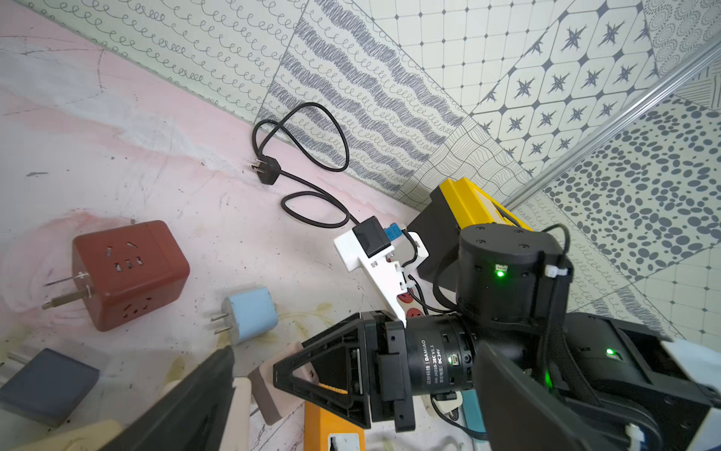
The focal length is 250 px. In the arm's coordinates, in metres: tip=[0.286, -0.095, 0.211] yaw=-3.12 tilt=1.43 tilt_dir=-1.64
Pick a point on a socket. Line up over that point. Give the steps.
Socket: at (242, 406)
Spot straight below the gripper: below the image
Error right in the image ≈ -0.006 m
Error up in the image ≈ 0.023 m
Image right, in the arm's axes = (cos(yaw), sin(yaw)) = (cos(-3.12), sin(-3.12)) = (-1.000, -0.022)
Image up, in the arm's axes = (-sin(yaw), cos(yaw)) = (0.022, -1.000)
Move = error right × image right + error up × image up = -0.006 × (-1.000, -0.022) + 0.023 × (0.022, -1.000) = (0.007, -0.023) m
Goal = tip + move = (0.286, -0.095) + (0.007, -0.023) = (0.293, -0.118) m
Length of the move = √(0.007² + (-0.023)²) = 0.024 m
Lined up before the move (within 0.02 m)? 0.024 ≥ 0.02, so no
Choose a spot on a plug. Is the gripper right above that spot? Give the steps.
Plug: at (269, 386)
Spot straight below the gripper: below the image
Error right in the image ≈ 0.018 m
Error up in the image ≈ 0.050 m
Image right, in the arm's axes = (cos(yaw), sin(yaw)) = (cos(-3.12), sin(-3.12)) = (-1.000, -0.022)
Image up, in the arm's axes = (-sin(yaw), cos(yaw)) = (0.022, -1.000)
Move = error right × image right + error up × image up = 0.018 × (-1.000, -0.022) + 0.050 × (0.022, -1.000) = (-0.017, -0.050) m
Goal = tip + move = (0.286, -0.095) + (-0.017, -0.050) = (0.269, -0.145) m
Length of the move = √((-0.017)² + (-0.050)²) = 0.053 m
Lined up (within 0.02 m)? 0.053 ≥ 0.02, so no
